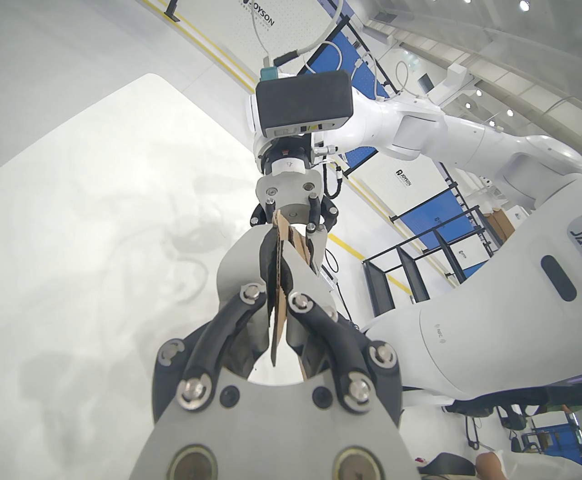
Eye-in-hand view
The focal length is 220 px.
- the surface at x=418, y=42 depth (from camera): 450cm
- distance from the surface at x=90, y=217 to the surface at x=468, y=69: 643cm
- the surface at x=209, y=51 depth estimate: 227cm
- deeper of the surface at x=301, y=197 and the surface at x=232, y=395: the surface at x=301, y=197
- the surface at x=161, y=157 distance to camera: 40cm
